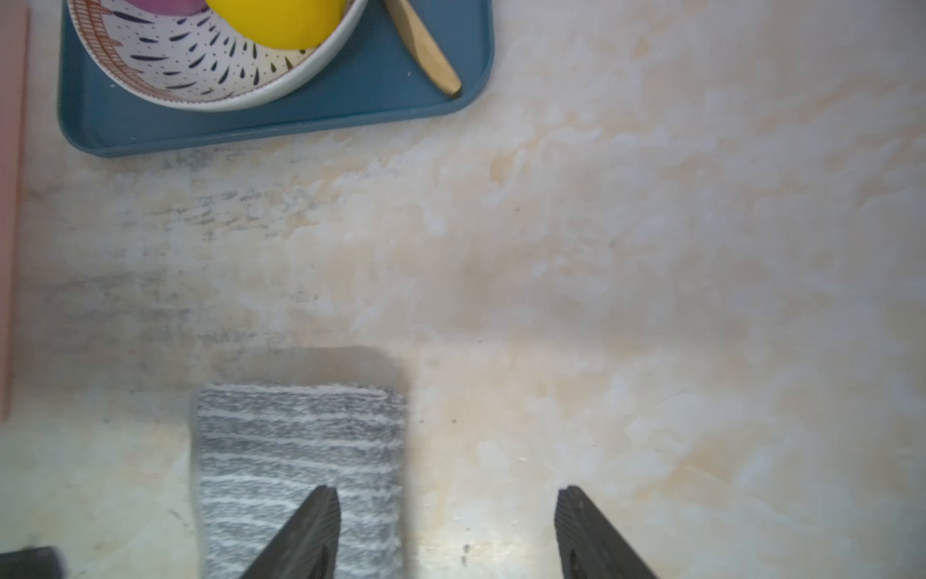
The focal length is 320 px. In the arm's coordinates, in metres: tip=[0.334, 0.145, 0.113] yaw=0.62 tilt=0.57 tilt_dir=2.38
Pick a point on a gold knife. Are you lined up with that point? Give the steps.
Gold knife: at (422, 47)
Where the gripper would land: (479, 408)
Error right in the image ≈ -0.036 m
Error up in the image ≈ 0.213 m
Image right, in the arm's axes = (cos(yaw), sin(yaw)) = (cos(0.62), sin(0.62)) = (0.814, 0.581)
Image up, in the arm's axes = (-sin(yaw), cos(yaw)) = (-0.581, 0.814)
Move = error right × image right + error up × image up = -0.036 × (0.814, 0.581) + 0.213 × (-0.581, 0.814) = (-0.153, 0.152) m
Target = tip + move = (0.334, 0.145) + (-0.153, 0.152) = (0.181, 0.297) m
Length of the move = √((-0.153)² + 0.152²) = 0.216 m
Lined up (within 0.02 m)? 0.216 ≥ 0.02, so no
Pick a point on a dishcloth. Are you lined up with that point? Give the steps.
Dishcloth: at (281, 441)
Where the gripper would land: (479, 408)
Error right in the image ≈ -0.116 m
Error up in the image ≈ -0.018 m
Image right, in the arm's axes = (cos(yaw), sin(yaw)) = (cos(0.62), sin(0.62)) = (0.814, 0.581)
Image up, in the arm's axes = (-sin(yaw), cos(yaw)) = (-0.581, 0.814)
Move = error right × image right + error up × image up = -0.116 × (0.814, 0.581) + (-0.018) × (-0.581, 0.814) = (-0.084, -0.082) m
Target = tip + move = (0.334, 0.145) + (-0.084, -0.082) = (0.250, 0.063) m
Length of the move = √((-0.084)² + (-0.082)²) = 0.117 m
Lined up (within 0.02 m)? 0.117 ≥ 0.02, so no
